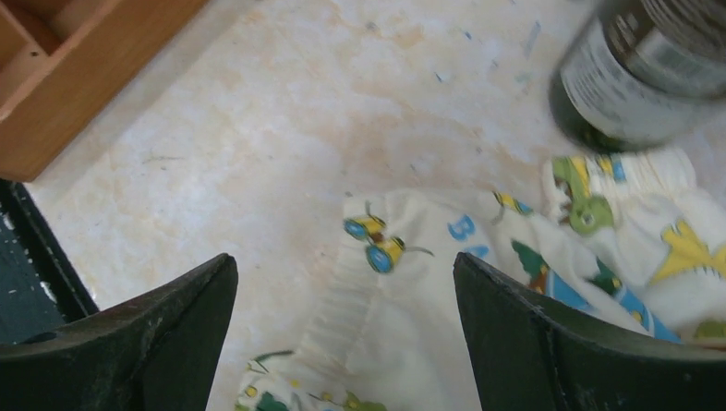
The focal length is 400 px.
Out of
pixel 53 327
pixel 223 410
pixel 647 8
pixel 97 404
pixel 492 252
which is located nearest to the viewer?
pixel 97 404

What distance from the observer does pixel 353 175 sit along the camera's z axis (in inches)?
10.02

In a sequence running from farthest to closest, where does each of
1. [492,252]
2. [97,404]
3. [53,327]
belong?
[53,327]
[492,252]
[97,404]

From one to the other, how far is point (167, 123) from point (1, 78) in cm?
14.7

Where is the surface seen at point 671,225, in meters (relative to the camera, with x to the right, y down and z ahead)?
(0.153, 0.010, 0.198)

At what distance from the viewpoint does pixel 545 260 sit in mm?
204

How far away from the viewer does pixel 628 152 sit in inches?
8.51

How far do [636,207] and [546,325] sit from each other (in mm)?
162

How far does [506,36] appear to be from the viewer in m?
0.255

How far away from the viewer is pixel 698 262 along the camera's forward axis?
0.622ft

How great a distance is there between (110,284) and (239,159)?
123 mm

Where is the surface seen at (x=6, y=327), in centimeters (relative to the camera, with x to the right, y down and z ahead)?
(-24.6, 8.4, 26.7)

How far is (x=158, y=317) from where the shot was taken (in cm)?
8.8

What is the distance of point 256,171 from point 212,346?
0.520 feet

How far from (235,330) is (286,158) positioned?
11.5 centimetres

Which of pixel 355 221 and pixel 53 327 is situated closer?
pixel 355 221

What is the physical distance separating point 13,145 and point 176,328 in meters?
0.254

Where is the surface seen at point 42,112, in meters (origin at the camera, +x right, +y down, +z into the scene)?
(-0.211, -0.061, 0.257)

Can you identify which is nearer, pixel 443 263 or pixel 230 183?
pixel 443 263

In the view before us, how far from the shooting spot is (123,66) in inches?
10.85

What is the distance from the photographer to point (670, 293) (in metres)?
0.191

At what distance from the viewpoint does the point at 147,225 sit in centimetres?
26.9

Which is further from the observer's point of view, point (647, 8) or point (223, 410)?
point (223, 410)
